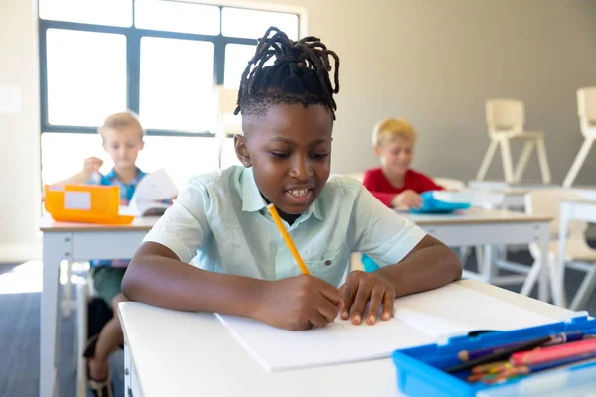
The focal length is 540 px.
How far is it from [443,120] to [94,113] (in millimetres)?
3164

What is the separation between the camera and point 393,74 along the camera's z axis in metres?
5.02

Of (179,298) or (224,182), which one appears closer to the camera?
(179,298)

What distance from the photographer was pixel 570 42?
5.68m

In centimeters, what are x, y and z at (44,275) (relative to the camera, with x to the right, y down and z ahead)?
(-74, 23, 159)

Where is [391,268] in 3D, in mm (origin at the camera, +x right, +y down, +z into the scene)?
(151, 113, 871)

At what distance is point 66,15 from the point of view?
425 cm

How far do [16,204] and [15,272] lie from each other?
25.8 inches

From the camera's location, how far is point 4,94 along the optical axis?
412cm

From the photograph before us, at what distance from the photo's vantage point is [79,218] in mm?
1750

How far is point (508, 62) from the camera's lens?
547 cm

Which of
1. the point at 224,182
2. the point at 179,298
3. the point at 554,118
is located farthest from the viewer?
the point at 554,118

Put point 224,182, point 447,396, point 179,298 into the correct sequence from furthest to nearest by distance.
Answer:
1. point 224,182
2. point 179,298
3. point 447,396

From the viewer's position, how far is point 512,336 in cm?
50

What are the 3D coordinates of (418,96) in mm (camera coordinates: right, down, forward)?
(1144, -966, 5133)

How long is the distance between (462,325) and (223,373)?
1.05 feet

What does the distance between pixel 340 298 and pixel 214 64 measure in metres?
4.24

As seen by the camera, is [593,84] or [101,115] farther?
[593,84]

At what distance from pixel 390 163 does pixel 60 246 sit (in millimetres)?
1561

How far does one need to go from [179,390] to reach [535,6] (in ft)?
19.8

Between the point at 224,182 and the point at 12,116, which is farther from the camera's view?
the point at 12,116

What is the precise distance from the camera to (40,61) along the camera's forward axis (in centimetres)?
426

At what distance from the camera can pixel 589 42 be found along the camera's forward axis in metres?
5.76
